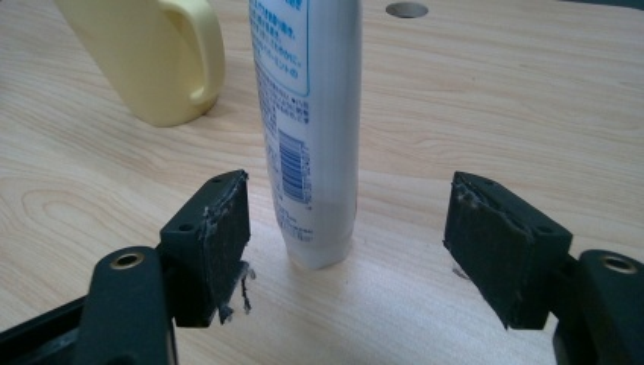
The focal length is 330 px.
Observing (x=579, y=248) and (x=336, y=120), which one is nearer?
(x=336, y=120)

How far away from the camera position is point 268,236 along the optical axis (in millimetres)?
188

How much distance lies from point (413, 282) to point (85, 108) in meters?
0.295

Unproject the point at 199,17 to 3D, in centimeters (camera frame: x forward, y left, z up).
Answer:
(18.5, 6.9, 9.3)

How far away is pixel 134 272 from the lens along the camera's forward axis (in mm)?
62

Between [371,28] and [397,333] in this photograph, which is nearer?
[397,333]

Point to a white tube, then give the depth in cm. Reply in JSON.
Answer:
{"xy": [312, 137], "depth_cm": 10.9}

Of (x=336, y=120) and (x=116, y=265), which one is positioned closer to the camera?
(x=116, y=265)

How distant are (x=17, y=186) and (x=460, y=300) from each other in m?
0.285

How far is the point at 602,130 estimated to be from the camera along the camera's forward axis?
23.6 centimetres

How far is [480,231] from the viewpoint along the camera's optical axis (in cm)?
8.4

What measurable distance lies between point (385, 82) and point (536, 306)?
242 mm

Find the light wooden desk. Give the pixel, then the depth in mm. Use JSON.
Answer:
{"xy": [492, 98], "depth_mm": 266}

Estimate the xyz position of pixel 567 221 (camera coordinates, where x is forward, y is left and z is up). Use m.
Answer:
(0.186, -0.140, -0.022)

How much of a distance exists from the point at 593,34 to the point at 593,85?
10.3cm

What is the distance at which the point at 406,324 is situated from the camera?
153 millimetres

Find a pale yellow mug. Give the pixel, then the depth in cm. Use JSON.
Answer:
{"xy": [148, 52], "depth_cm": 20.6}

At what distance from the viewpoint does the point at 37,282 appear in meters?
0.174

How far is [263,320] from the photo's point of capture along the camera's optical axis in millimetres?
157

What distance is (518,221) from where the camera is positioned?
0.072 metres
